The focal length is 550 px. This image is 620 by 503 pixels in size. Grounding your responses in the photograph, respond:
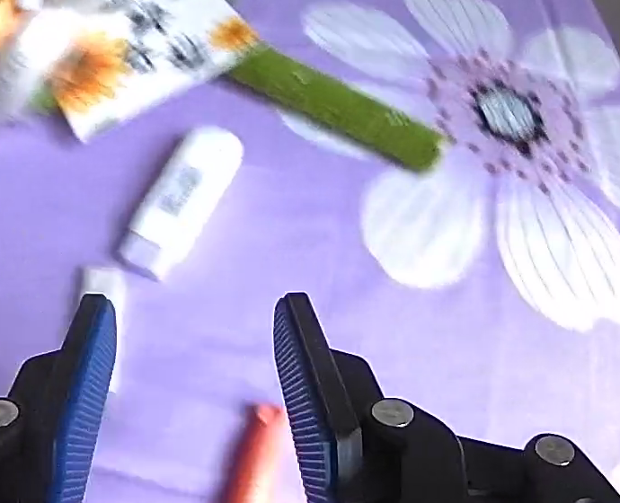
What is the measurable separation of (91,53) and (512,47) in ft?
0.874

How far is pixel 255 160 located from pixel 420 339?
12.0cm

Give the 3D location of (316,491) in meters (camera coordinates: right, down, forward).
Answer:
(0.003, 0.039, 0.084)

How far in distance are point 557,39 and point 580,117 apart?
2.91 inches

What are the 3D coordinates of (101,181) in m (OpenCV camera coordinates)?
(-0.103, -0.034, 0.261)

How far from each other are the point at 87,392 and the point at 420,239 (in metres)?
0.196

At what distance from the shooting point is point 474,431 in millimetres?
217

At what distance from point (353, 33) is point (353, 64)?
2.9 centimetres

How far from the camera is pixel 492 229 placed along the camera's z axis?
26.6 cm

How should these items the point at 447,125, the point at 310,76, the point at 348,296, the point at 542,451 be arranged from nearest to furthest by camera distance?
the point at 542,451, the point at 348,296, the point at 310,76, the point at 447,125

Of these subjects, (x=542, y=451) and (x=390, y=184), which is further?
(x=390, y=184)

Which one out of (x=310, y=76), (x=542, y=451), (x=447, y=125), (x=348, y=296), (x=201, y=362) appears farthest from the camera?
(x=447, y=125)

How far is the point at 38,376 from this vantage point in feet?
0.282

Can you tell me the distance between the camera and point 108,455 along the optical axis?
0.199 m

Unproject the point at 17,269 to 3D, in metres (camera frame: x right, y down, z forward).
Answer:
(-0.135, 0.011, 0.233)

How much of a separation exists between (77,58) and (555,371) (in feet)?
0.936

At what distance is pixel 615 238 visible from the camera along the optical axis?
0.881 feet

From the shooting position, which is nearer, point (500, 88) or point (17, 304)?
point (17, 304)

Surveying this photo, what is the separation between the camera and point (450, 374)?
22.9 centimetres

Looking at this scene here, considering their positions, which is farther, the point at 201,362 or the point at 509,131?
the point at 509,131

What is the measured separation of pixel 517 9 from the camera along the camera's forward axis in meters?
0.359

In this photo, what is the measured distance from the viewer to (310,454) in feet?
0.294

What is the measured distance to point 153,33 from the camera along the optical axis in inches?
10.86
